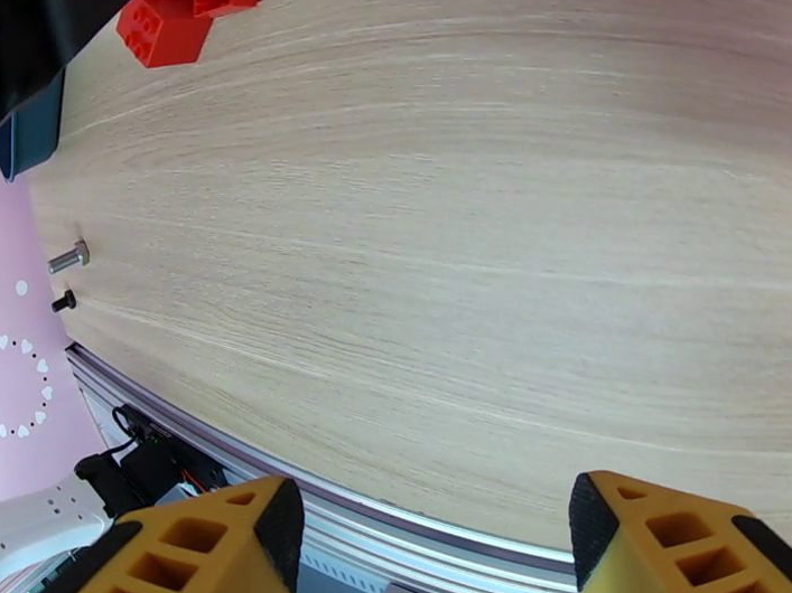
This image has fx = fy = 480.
What's the forward offset of the red bricks at pixel 169,18 from the fingertips along the tool axis? 0.174 m
Do I correct left or right to get aligned with the red bricks at pixel 169,18? Left
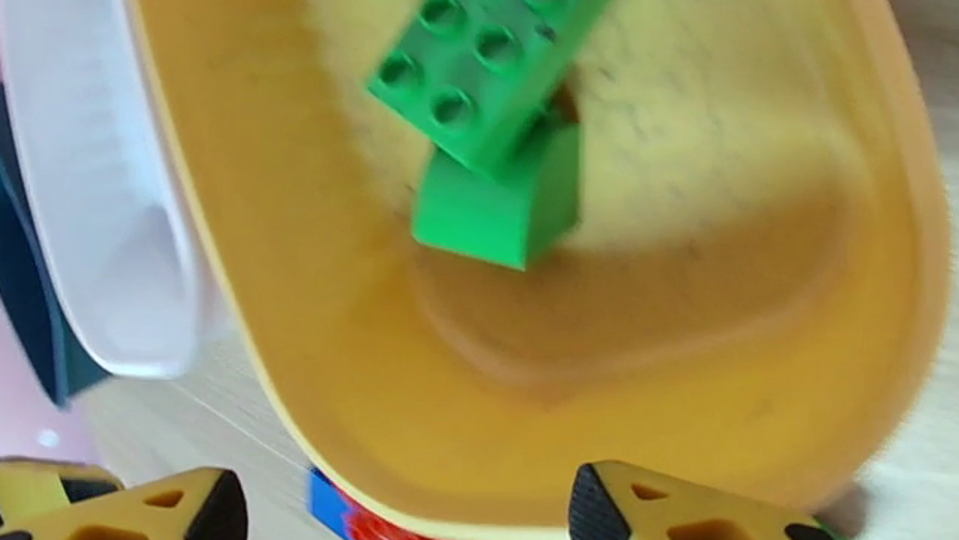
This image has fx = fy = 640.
What's the forward offset of the white tray at pixel 96,165 from the fingertips along the tool axis? 0.225 m
Do I correct left or right to get aligned with the yellow tray at pixel 214,105? Left
